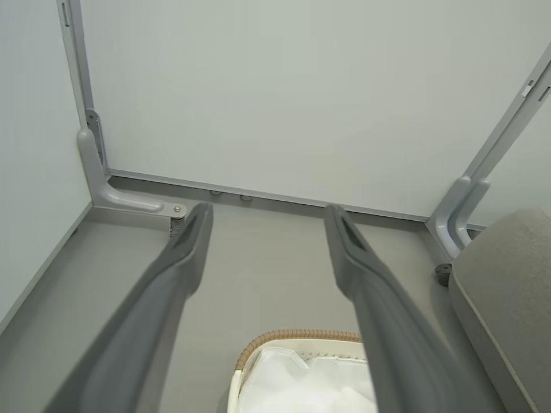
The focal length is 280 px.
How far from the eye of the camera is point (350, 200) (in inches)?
32.02

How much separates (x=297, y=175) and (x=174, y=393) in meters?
0.538

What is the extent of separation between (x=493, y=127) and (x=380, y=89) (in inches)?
12.61

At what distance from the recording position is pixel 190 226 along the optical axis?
0.092 m

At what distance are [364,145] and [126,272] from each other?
24.68 inches

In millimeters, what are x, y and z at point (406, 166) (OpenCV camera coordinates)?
(343, -107, 750)

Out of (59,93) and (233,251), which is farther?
(233,251)

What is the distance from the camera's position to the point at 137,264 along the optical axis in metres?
0.608

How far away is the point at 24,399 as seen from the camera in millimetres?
389

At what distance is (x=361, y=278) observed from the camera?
3.03 inches

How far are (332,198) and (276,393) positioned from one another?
51.0 cm

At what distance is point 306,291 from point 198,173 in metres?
0.401

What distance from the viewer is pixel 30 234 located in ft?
1.380

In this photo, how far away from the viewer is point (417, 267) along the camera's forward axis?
2.640 feet

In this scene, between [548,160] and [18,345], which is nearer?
[18,345]

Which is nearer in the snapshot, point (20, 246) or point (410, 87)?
point (20, 246)

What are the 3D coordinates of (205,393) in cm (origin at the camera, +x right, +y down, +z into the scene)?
(-11.6, 31.0, 46.1)

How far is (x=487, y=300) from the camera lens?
555mm

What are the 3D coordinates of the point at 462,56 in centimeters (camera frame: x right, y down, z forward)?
(39.3, -31.5, 58.4)

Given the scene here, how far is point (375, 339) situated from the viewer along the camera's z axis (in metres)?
0.066

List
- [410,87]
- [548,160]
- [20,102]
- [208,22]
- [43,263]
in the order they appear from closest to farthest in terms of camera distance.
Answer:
[20,102]
[43,263]
[208,22]
[410,87]
[548,160]

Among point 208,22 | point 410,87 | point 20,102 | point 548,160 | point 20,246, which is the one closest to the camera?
point 20,102

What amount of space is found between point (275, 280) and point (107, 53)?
1.995 feet
